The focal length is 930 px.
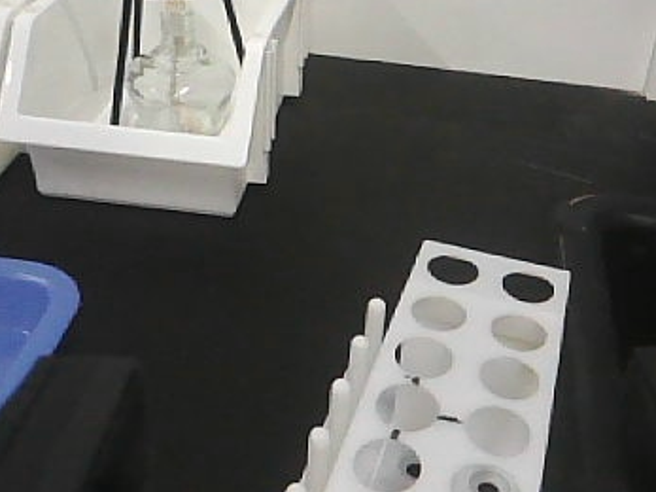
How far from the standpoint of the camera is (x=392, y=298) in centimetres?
54.9

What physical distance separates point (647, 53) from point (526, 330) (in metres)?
0.475

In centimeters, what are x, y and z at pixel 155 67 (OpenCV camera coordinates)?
(-11.7, -12.2, 63.9)

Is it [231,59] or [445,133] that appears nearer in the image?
[231,59]

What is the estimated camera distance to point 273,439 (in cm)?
46.0

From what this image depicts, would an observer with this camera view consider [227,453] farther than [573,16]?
No

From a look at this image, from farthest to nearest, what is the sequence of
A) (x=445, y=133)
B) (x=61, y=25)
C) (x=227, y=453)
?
(x=445, y=133)
(x=61, y=25)
(x=227, y=453)

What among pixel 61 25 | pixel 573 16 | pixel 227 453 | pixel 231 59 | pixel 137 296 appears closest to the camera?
pixel 227 453

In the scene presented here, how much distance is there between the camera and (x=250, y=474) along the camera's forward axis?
0.444 m

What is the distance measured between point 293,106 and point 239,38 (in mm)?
103

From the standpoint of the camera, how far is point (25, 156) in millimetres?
652

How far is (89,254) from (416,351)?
27.1cm

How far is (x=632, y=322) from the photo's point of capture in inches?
22.77

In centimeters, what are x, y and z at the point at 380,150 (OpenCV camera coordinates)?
(3.9, -7.0, 68.8)

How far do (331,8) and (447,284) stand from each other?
452 mm

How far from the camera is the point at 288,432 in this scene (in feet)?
1.524

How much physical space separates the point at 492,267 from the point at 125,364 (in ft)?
1.061

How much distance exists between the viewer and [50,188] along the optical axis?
2.016ft

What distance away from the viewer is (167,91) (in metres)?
0.646

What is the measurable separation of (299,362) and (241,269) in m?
0.086

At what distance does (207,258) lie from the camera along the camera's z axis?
0.574 metres

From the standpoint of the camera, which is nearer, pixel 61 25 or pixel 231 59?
pixel 61 25

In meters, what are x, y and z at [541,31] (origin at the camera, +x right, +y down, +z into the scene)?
(0.181, -0.182, 0.776)
